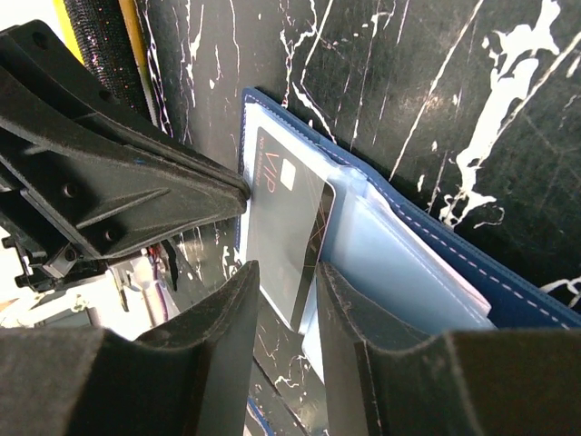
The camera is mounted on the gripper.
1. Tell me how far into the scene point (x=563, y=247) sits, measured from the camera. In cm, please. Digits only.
8.0
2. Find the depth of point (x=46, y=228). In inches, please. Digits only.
6.8
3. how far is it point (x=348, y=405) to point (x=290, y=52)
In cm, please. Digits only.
12.3
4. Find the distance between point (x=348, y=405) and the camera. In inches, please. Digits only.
2.8
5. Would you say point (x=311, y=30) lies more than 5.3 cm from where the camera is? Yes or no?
Yes
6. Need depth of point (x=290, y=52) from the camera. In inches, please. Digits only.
5.4
